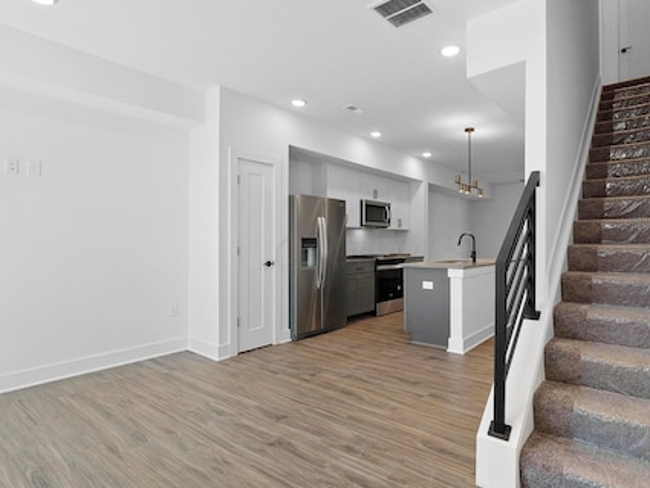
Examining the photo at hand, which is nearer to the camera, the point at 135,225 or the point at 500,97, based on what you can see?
the point at 500,97

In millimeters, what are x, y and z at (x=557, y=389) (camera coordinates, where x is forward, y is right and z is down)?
(1822, 1206, 748)

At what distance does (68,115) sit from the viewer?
3.81 meters

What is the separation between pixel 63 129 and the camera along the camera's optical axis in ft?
12.4

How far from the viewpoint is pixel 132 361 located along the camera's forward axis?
13.5ft

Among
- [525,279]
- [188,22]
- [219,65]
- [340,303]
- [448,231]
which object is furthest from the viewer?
[448,231]

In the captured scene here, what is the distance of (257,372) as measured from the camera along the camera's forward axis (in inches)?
142

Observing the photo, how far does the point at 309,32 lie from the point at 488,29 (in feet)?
4.40

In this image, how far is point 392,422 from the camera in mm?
2438

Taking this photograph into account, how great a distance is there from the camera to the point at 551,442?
65.4 inches

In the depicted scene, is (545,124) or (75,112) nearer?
(545,124)

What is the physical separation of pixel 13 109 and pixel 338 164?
3.71m

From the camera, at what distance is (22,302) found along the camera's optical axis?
357 cm

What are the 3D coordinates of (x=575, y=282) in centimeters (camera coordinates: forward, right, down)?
(228, 163, 25)

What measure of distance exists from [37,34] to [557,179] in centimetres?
406

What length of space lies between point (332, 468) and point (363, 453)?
0.67 ft

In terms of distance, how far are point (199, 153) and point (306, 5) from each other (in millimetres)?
2228

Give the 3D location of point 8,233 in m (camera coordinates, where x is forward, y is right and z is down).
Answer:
(3.52, -2.55, -0.08)

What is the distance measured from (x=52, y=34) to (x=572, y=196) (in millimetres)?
4233

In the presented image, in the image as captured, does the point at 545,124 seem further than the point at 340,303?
No

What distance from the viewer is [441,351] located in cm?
398

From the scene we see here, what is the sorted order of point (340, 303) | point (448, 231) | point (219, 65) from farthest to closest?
point (448, 231), point (340, 303), point (219, 65)

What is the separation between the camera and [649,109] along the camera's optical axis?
3.61 m
